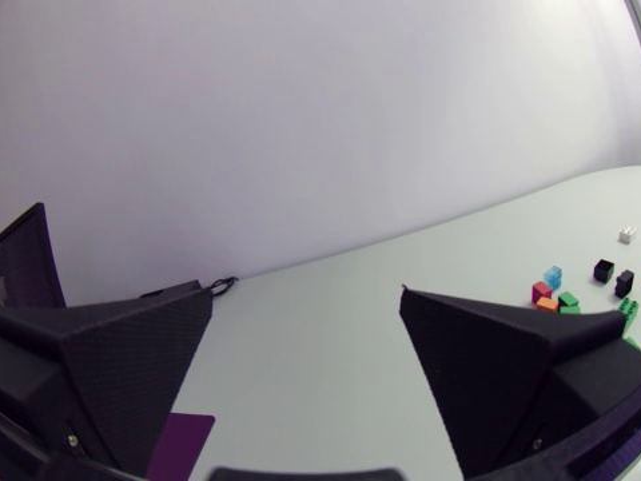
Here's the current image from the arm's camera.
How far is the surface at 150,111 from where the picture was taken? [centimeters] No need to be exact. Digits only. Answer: 72
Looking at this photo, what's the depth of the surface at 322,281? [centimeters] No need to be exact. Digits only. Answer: 73
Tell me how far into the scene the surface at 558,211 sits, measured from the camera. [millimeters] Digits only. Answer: 586
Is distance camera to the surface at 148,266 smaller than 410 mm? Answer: no
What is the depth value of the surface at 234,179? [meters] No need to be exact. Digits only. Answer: 0.79
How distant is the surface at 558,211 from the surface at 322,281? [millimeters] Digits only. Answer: 633
